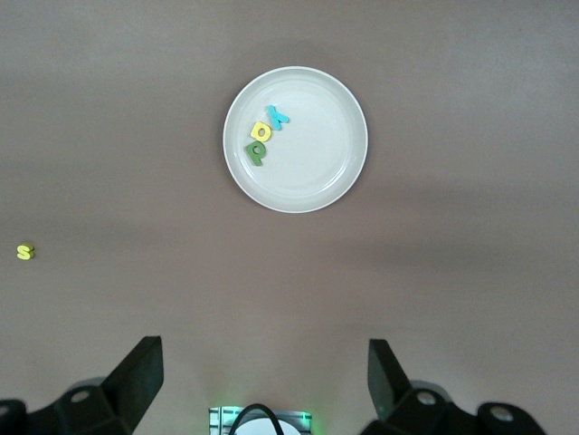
[request] From where the camera is, is the surface at x=371, y=200 the more distant one compared to the surface at x=30, y=416? Answer yes or no.
[reply] yes
[request] How far is the surface at x=21, y=146 located from the surface at x=30, y=416? Use centimeters. Leave out the unit.
[reply] 53.5
[request] please estimate depth for the surface at x=21, y=146
Use centimeters. Leave out the unit.
[reply] 50.4
[request] What's the z-distance of the surface at x=564, y=78 from the camera? Use centimeters. Leave out the unit.
[reply] 47.4
[request] Judge whether the surface at x=486, y=98 lies more than 60cm away from the camera. Answer yes or no.
[reply] no
[request] distance the surface at x=371, y=200 and the surface at x=117, y=278
Use centimeters. Leave out the unit.
[reply] 43.0
